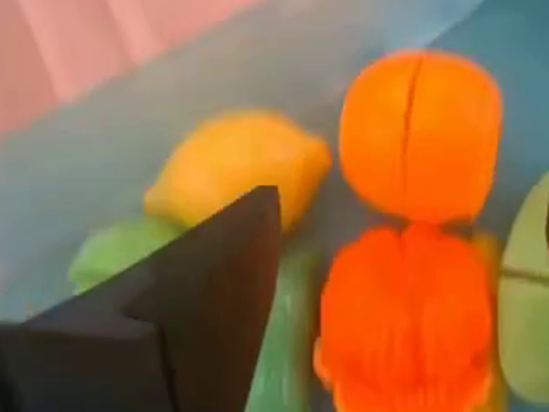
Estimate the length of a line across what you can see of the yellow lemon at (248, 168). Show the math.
Actual size ≈ 5.1 cm
Edges: (165, 166), (326, 171)
Size in the image = √((326 − 165)² + (171 − 166)²) = 161 px
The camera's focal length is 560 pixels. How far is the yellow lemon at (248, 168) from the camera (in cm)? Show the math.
Depth = focal length × actual size ÷ size in the image = 560 × 5.1 ÷ 161 = 17.7 cm
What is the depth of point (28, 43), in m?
0.23
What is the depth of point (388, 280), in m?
0.16
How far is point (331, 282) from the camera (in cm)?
16.8
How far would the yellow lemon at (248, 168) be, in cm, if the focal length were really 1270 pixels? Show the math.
Depth = focal length × actual size ÷ size in the image = 1270 × 5.1 ÷ 161 = 40.2 cm
